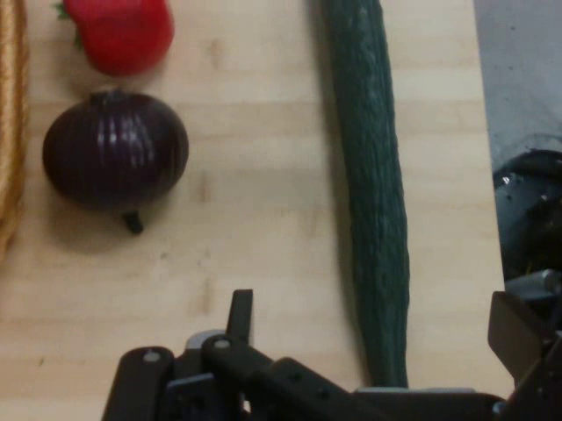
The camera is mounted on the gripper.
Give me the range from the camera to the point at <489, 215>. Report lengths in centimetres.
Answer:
Roughly 35.6 cm.
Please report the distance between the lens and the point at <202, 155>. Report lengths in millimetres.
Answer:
Roughly 358 mm.
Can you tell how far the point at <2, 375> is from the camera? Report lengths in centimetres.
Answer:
Roughly 32.9 cm.
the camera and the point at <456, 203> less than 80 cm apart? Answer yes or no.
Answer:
Yes.
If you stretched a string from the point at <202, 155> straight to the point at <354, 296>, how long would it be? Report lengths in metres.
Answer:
Roughly 0.137 m.
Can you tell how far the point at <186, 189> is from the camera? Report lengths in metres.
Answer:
Roughly 0.353 m.
